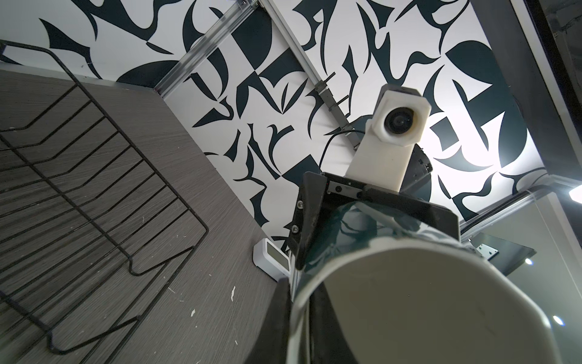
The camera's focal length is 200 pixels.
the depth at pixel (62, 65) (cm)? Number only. 28.8
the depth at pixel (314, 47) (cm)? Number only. 66.6
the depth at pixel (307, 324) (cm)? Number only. 7.1
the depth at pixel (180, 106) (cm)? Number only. 74.3
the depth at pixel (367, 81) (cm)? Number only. 67.5
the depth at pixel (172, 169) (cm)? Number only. 53.6
